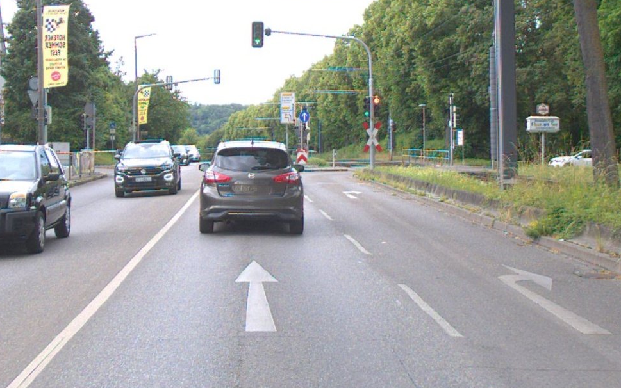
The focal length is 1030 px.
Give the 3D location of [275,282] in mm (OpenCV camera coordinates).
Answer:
(-372, 904, 11121)

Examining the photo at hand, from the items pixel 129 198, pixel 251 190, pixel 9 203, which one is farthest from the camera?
pixel 129 198

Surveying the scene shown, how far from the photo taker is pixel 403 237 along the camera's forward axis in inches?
659

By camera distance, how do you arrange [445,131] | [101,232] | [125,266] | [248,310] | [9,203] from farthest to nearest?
1. [445,131]
2. [101,232]
3. [9,203]
4. [125,266]
5. [248,310]

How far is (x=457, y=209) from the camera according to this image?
2307cm

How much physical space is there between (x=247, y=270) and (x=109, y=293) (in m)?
2.25

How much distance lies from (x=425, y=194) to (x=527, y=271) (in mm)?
15000

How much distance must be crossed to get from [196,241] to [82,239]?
214 centimetres

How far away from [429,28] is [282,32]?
28032 millimetres

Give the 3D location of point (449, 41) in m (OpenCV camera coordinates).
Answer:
(9.31, -9.71, 69.35)

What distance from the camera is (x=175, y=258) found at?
1353cm

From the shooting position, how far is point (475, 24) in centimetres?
6756

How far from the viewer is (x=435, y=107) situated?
7351 centimetres

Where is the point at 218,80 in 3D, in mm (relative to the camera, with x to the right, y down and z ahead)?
(-6430, -7576, 71741)

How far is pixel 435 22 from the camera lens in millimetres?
68973

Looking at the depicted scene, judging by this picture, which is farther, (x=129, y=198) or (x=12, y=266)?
(x=129, y=198)

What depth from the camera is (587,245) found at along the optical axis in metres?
14.7

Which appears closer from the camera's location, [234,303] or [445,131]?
[234,303]

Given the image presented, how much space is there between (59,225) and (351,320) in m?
9.33

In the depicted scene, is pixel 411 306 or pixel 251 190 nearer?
pixel 411 306

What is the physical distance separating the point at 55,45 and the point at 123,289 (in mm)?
38269

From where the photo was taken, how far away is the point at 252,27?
43137mm

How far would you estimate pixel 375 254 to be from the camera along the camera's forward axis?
1411 centimetres
